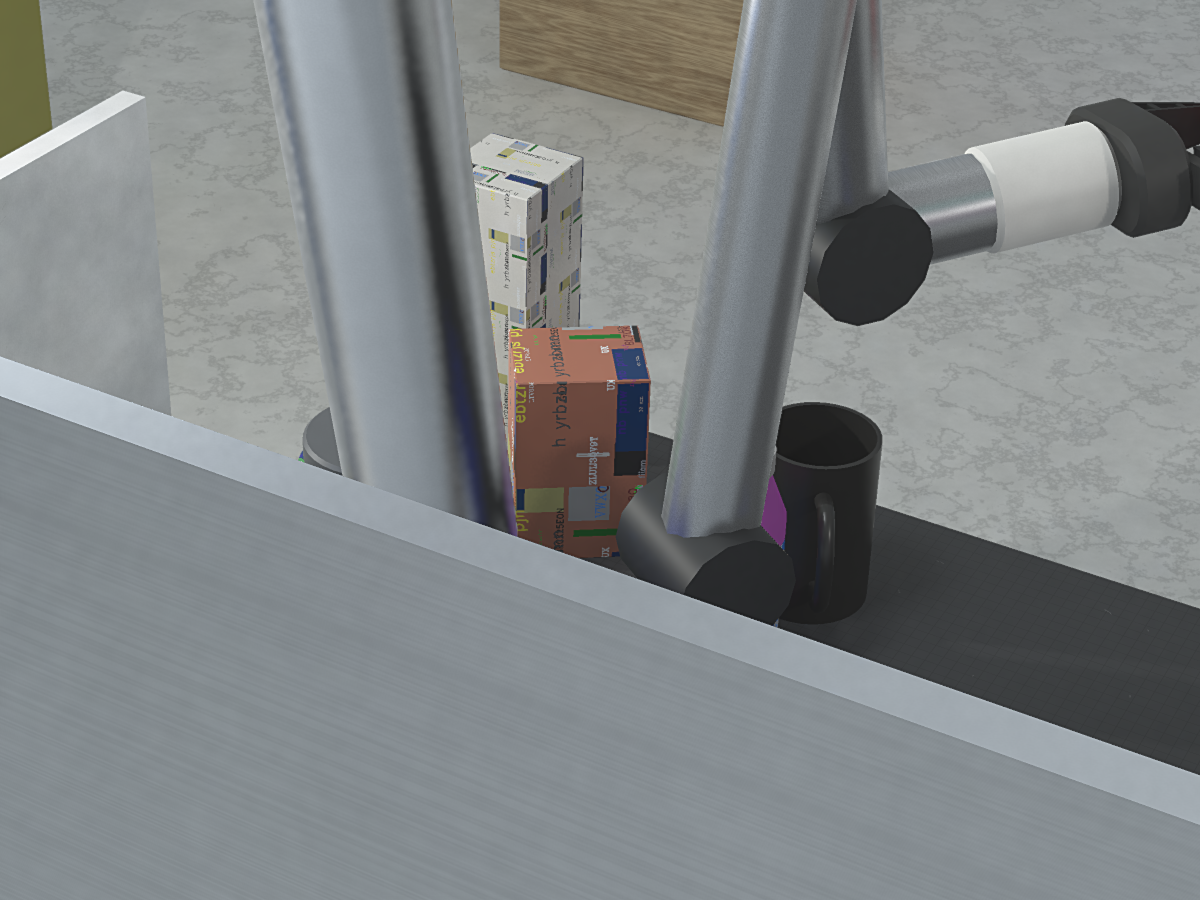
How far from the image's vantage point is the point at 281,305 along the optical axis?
305.7cm

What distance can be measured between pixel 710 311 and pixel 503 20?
8.547 ft

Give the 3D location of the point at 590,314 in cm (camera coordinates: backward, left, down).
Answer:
(-305.7, 1.2, -16.9)

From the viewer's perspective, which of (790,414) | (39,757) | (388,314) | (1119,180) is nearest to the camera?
(39,757)

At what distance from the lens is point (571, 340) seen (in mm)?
1457

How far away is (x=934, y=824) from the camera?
709 millimetres

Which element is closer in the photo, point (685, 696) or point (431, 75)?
point (685, 696)

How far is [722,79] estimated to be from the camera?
3481mm

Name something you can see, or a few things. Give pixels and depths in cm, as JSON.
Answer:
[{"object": "box", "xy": [576, 433], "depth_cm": 143.6}]

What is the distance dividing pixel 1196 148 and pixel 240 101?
2.562m

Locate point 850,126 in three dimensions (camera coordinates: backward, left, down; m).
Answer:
(-1.073, -0.110, -0.141)

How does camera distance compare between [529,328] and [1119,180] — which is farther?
[529,328]

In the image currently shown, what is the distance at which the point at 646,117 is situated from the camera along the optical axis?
11.625ft

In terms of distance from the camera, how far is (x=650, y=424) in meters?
2.845

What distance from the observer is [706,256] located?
1.086 m

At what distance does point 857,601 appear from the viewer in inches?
56.83

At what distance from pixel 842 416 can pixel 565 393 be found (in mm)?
163

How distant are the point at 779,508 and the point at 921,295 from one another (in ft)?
5.949
